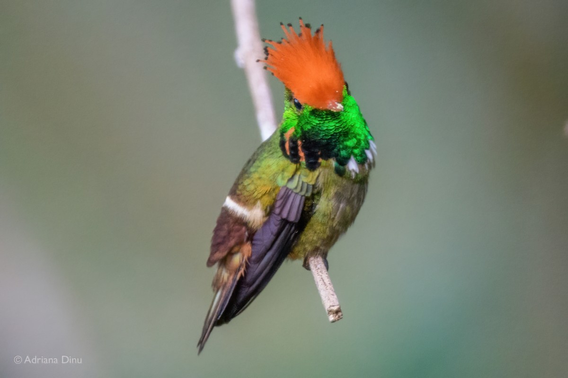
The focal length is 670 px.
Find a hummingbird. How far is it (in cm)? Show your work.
Position in the image: (293, 176)
Opposite edges: (199, 351), (323, 26)
Apparent span = √((323 - 199)² + (351 - 26)²) = 348 px
Actual span ≈ 6.5 cm
Depth = focal length × actual span / apparent span = 670 × 6.5 / 348 = 12.5 cm
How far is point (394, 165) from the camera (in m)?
0.145
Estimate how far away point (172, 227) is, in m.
0.138
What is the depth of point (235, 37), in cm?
13.4
